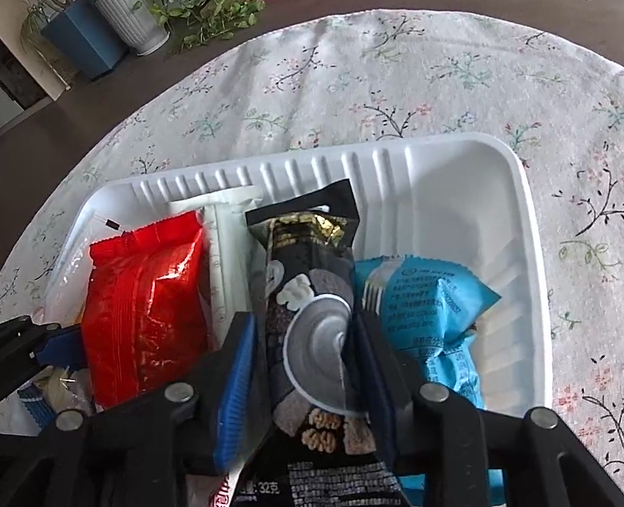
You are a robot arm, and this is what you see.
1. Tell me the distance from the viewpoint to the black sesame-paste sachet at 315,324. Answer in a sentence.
I'd estimate 98mm.
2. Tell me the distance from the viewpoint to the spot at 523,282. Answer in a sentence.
I'd estimate 118mm.
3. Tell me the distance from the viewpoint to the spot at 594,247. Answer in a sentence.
I'd estimate 135mm.
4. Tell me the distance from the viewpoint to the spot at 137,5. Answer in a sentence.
I'd estimate 1484mm.
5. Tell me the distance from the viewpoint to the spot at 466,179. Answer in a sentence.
I'd estimate 157mm.
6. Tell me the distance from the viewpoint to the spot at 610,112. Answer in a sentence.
I'd estimate 160mm.
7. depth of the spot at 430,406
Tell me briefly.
Around 67mm.
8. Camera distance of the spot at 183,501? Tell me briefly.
Depth: 48mm.
